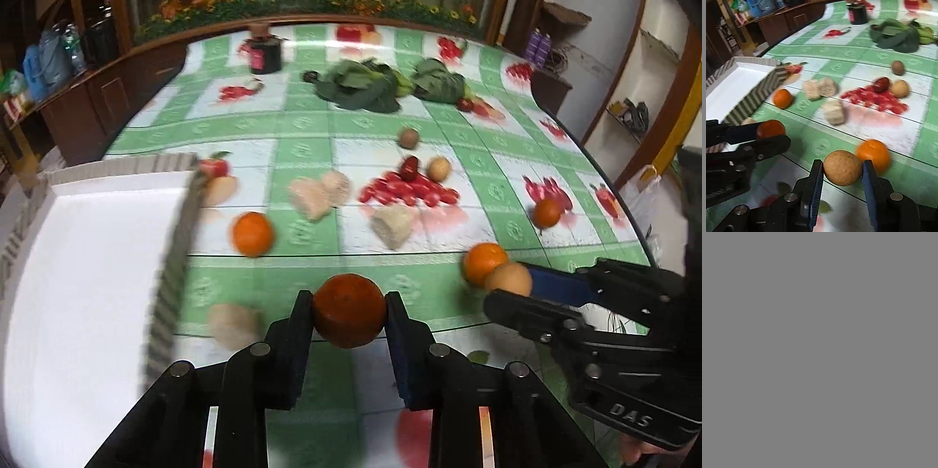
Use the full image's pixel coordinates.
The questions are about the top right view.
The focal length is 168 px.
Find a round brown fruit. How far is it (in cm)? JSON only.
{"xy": [842, 173], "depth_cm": 10.3}
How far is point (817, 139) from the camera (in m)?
0.199
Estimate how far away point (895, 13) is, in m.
0.413
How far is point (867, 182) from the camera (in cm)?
9.5
